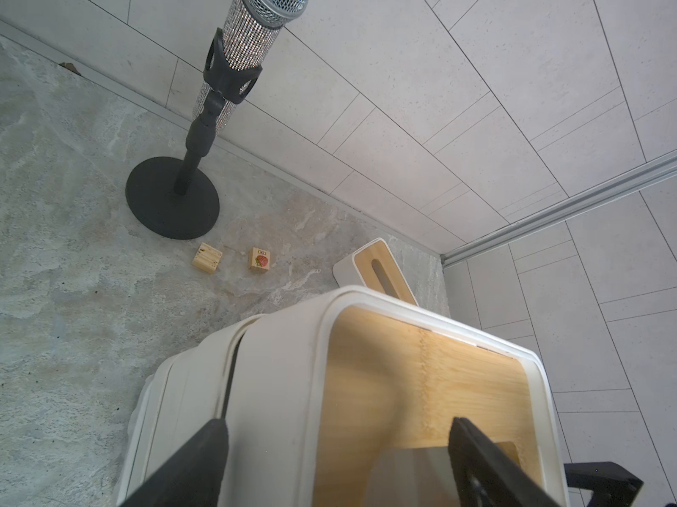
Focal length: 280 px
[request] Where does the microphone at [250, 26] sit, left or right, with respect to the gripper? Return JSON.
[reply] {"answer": "left"}
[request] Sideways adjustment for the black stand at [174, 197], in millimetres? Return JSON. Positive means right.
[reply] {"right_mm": -224}
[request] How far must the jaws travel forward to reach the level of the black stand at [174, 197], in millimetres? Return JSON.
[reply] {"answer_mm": 317}
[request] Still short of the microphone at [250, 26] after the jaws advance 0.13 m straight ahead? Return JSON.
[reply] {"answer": true}
